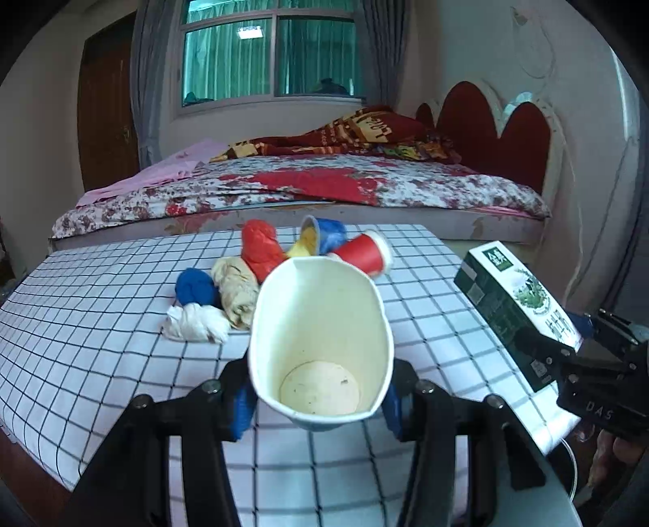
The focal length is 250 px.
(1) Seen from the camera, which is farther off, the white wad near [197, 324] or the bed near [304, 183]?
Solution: The bed.
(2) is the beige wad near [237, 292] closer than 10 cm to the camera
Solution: No.
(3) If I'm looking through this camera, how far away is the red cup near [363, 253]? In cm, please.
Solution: 32.3 cm.
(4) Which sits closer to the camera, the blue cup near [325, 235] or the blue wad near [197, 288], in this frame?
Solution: The blue wad.
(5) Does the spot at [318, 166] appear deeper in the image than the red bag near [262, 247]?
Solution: Yes.
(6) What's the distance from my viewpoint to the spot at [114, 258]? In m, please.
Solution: 0.422 m.
